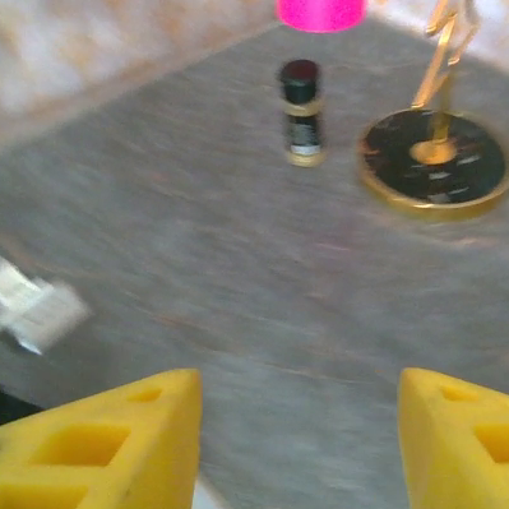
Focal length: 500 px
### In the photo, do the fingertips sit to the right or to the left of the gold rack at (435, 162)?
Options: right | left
left

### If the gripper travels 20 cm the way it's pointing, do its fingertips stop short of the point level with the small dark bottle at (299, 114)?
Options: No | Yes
Yes

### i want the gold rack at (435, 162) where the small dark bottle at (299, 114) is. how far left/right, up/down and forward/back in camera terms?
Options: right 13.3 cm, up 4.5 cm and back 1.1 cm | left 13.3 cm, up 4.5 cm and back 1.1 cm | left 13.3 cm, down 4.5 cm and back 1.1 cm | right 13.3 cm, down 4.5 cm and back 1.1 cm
left 13.3 cm, up 4.5 cm and back 1.1 cm

